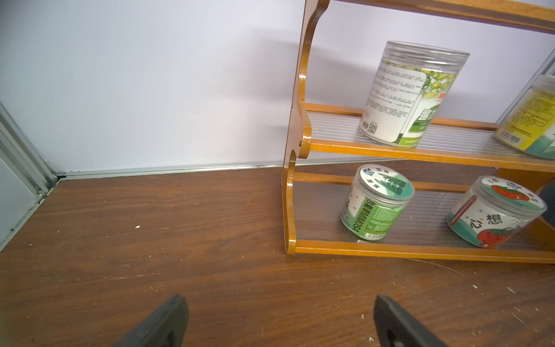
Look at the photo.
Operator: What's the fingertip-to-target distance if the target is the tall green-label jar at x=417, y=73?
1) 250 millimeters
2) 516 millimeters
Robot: 1
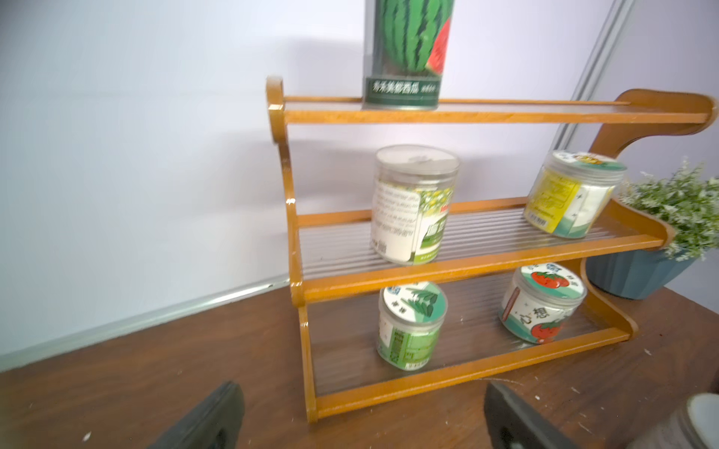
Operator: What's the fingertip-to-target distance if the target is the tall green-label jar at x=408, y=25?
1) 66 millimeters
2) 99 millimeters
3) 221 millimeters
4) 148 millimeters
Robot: 3
